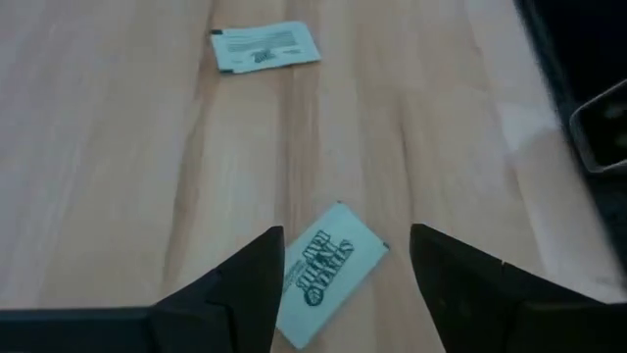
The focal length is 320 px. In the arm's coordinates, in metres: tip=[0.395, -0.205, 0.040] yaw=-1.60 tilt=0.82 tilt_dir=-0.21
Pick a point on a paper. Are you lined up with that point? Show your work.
Paper: at (258, 48)
Going straight down, the gripper lands at: (321, 259)
Offset right in the image ≈ -0.040 m
Offset up in the image ≈ 0.127 m
Image right, in the arm's axes = (cos(yaw), sin(yaw)) = (cos(-1.60), sin(-1.60)) = (-0.029, -1.000)
Image up, in the arm's axes = (-sin(yaw), cos(yaw)) = (1.000, -0.029)
Move = offset right · image right + offset up · image up = -0.040 · (-0.029, -1.000) + 0.127 · (1.000, -0.029) = (0.128, 0.036) m
Goal = tip + move = (0.395, -0.205) + (0.128, 0.036) = (0.523, -0.169) m
Length of the move = √(0.128² + 0.036²) = 0.133 m
Lined up (within 0.02 m)? 0.133 ≥ 0.02, so no
